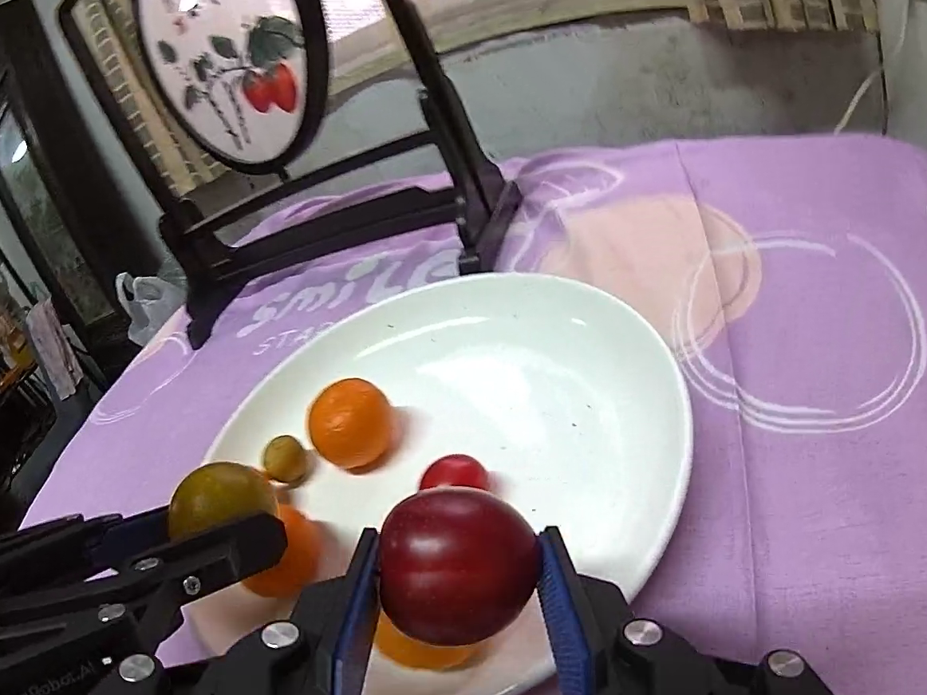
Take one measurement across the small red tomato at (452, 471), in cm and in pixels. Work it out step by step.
Actual size ≈ 2.5 cm
Edge pixels: (424, 471), (487, 471)
Size in the image = 487 − 424 = 63 px
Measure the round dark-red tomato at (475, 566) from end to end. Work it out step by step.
Actual size ≈ 3.6 cm
Edge pixels: (380, 566), (540, 566)
Size in the image = 540 − 380 = 160 px
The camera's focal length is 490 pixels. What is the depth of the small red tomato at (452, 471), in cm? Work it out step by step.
Depth = focal length × actual size / size in the image = 490 × 2.5 / 63 = 19.4 cm
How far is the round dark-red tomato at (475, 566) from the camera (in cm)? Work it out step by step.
Depth = focal length × actual size / size in the image = 490 × 3.6 / 160 = 11.0 cm
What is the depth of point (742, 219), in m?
0.26
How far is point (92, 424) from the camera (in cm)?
43.0
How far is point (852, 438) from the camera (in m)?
0.15
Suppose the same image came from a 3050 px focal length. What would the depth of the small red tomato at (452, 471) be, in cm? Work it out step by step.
Depth = focal length × actual size / size in the image = 3050 × 2.5 / 63 = 121.0 cm
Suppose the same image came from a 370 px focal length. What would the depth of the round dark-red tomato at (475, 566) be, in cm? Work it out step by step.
Depth = focal length × actual size / size in the image = 370 × 3.6 / 160 = 8.3 cm
